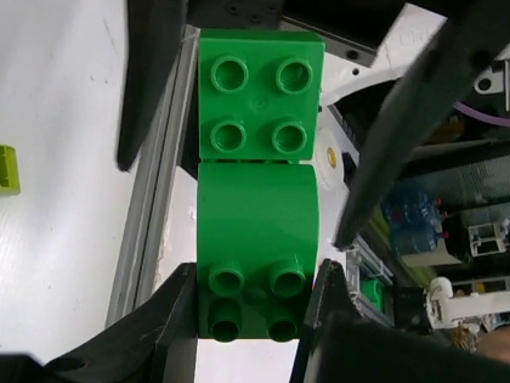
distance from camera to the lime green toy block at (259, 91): 0.123m
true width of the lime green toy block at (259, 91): 0.031m
